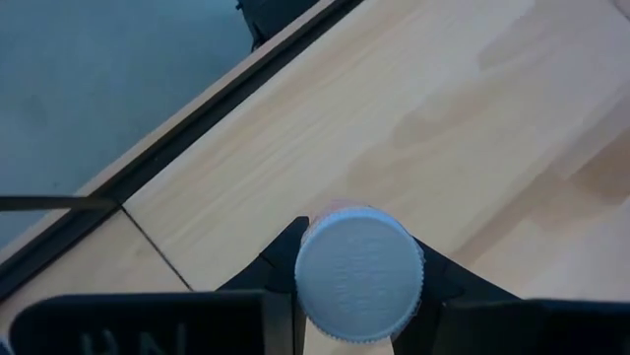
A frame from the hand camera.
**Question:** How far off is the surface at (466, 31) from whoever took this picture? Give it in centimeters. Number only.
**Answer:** 25.3

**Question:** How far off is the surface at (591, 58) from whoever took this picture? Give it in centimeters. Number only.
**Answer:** 25.2

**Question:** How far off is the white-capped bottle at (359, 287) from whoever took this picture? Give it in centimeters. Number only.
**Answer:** 6.5

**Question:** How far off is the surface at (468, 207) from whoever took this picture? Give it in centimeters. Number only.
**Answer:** 24.6

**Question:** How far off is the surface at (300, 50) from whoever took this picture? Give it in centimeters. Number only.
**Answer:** 26.9

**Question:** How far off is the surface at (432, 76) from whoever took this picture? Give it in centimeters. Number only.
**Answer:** 25.1

